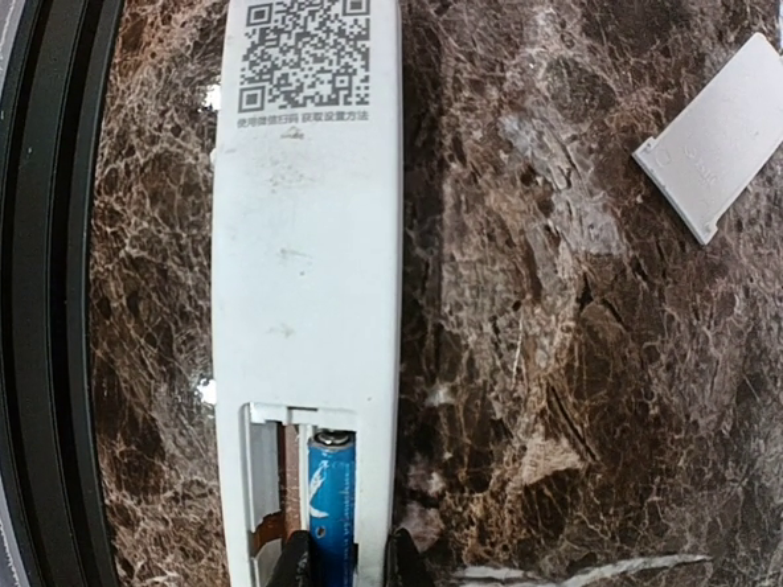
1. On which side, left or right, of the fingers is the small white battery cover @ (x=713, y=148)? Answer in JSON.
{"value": "right"}
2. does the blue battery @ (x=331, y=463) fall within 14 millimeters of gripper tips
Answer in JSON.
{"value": false}
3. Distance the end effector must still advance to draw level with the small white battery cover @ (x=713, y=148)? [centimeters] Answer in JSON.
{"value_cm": 2.5}
